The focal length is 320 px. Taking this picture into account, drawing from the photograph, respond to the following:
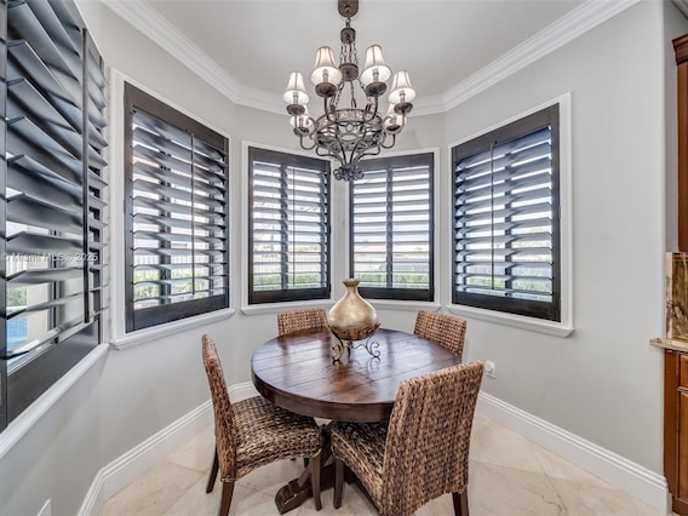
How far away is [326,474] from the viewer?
188 cm

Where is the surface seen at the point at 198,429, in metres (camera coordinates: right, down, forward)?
(-1.11, 1.30, 2.41)

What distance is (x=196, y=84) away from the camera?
7.99 feet

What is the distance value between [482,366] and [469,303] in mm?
1637

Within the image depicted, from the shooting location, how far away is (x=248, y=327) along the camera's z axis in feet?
9.63

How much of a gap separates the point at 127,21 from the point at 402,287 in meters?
2.86

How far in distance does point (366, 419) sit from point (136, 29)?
8.34 ft

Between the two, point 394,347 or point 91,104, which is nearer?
point 91,104

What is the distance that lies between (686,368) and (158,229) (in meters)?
3.13

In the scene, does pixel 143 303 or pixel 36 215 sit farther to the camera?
pixel 143 303

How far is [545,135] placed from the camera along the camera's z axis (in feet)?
7.72

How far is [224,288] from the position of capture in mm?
2715

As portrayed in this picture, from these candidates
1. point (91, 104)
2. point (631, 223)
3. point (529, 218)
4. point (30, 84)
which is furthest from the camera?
point (529, 218)

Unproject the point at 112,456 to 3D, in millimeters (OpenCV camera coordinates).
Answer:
(-1306, 1113, 1769)

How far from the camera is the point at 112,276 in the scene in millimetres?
1792

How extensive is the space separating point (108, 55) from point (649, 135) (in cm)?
301

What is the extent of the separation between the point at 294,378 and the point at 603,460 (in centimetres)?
194

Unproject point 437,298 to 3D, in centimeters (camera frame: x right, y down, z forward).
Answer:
(89, 39, 312)

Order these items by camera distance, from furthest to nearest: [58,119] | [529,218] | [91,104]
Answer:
1. [529,218]
2. [91,104]
3. [58,119]

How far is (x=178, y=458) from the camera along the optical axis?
2.10m

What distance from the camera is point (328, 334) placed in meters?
2.37

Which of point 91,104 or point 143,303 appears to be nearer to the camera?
point 91,104

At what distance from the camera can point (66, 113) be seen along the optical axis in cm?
123
